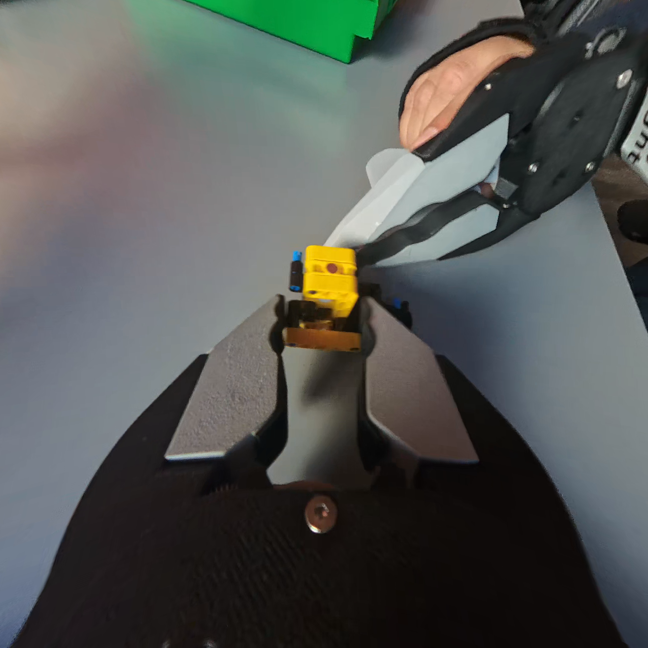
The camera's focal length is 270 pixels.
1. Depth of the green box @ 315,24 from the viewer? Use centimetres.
I'd estimate 26.1 centimetres.
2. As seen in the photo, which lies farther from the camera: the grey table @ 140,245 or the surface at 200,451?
The more distant is the grey table @ 140,245.
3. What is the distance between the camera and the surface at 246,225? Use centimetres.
Looks like 19.3 centimetres.
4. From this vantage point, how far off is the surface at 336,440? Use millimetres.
Approximately 149 millimetres.
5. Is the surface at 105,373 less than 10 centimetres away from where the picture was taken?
No.
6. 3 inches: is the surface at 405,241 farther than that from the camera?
Yes.
